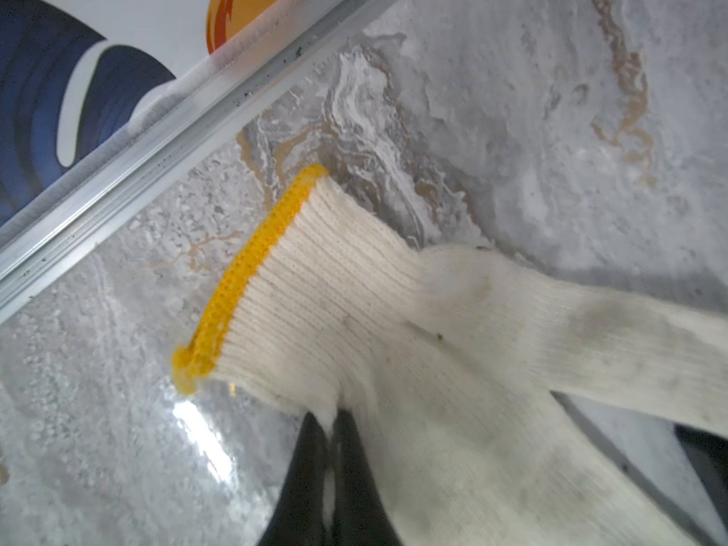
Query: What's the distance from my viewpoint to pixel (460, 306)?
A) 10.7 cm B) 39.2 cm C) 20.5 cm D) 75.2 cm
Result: A)
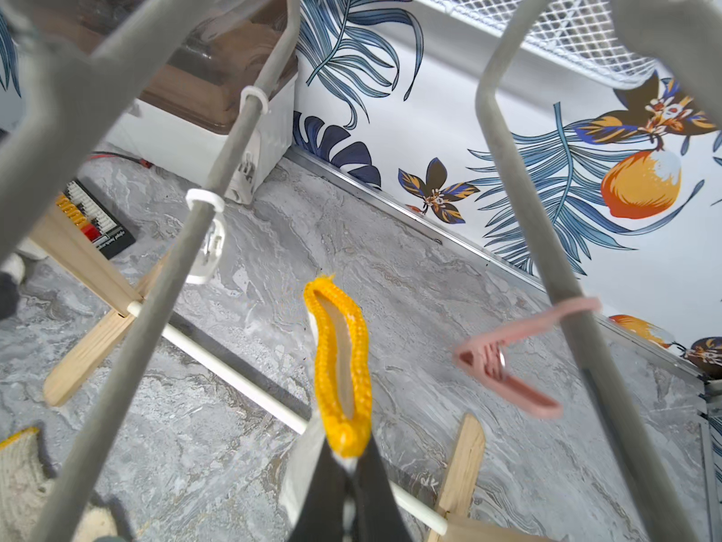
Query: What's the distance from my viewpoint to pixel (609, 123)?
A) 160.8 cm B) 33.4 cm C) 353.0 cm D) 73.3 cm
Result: B)
